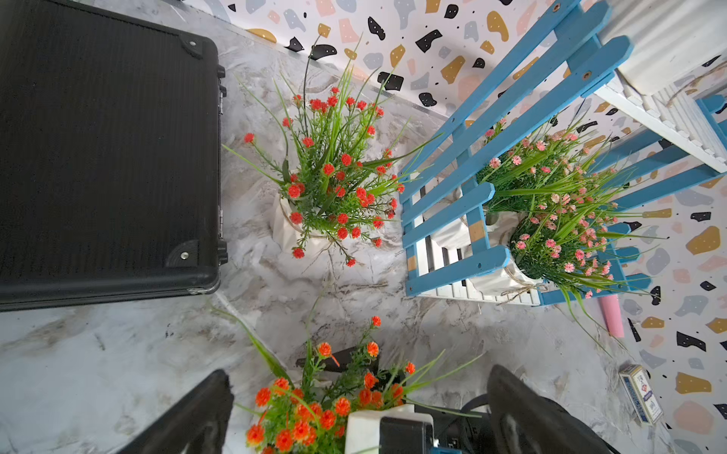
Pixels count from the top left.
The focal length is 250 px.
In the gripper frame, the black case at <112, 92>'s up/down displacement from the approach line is 94 mm up.
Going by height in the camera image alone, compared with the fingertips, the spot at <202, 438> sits lower.
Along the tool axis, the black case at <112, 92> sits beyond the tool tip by 220 mm.
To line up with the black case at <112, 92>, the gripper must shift left.
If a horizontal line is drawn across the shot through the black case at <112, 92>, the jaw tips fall below it.
